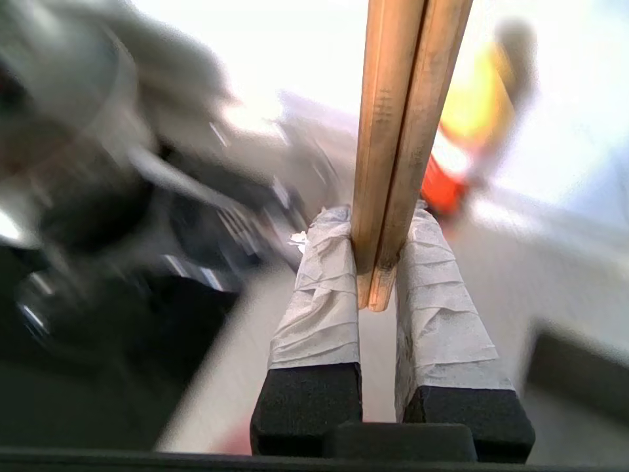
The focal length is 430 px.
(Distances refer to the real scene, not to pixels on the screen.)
Distance from the point at (12, 402) to the point at (34, 371)?
Answer:
3.4 centimetres
camera to the point at (580, 311) distance pls
Answer:
Roughly 46.4 centimetres from the viewpoint.
Now find how far the point at (177, 326) is from the point at (580, 311).
Answer:
About 45.1 centimetres.
what depth is the point at (177, 326) at
Answer:
The camera is 47.7 centimetres from the point at (177, 326).
What's the spatial distance between the point at (4, 269) and the point at (536, 182)?
Answer:
Roughly 63.2 centimetres in a straight line.
Is the point at (4, 269) out past 30 centimetres from the camera?
Answer:
yes
